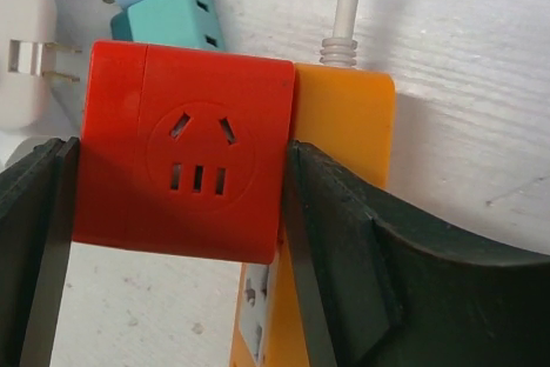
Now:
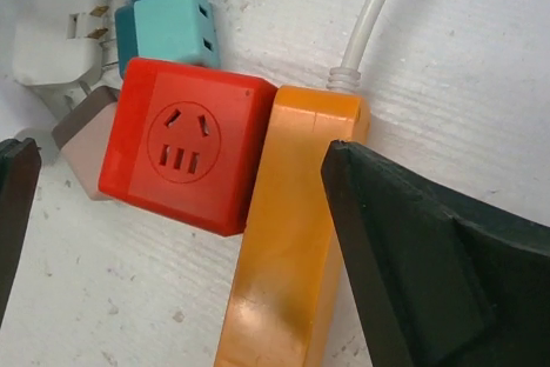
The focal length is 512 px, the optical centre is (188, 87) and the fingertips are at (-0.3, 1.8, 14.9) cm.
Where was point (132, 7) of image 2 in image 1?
[126, 13]
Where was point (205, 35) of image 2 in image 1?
[206, 32]
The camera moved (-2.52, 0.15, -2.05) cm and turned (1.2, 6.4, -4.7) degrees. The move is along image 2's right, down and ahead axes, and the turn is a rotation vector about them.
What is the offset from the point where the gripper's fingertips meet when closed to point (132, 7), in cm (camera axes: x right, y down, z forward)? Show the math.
Same point in image 1: (126, 13)
Lens distortion: small
With the camera's turn undone = (126, 13) rotated by (-1.2, -6.4, 4.7) degrees = (73, 15)
Disparity in x = 73 - 132 = -59 px
Pixels from centre = 73 - 188 = -115 px
Depth = (focal length * move right - pixels from centre * move ahead) / disparity = (512 * (-2.52) - (-115) * (-2.05)) / (-59) = (-1290.24 - 235.75) / (-59) = -1525.99 / (-59) = 25.9 cm
Right of the camera = (x - centre x) * depth / focal length = (132 - 188) * 25.9 / 512 = -2.8 cm
Down from the camera = (y - centre y) * depth / focal length = (7 - 87) * 25.9 / 512 = -4.0 cm
From the fingertips = (right, down, depth) - fingertips = (-2.8, -4.0, 25.9) - (-0.3, 1.8, 14.9) = (-2.5, -5.8, 11.0) cm
Would closing now pinch that exact spot? no
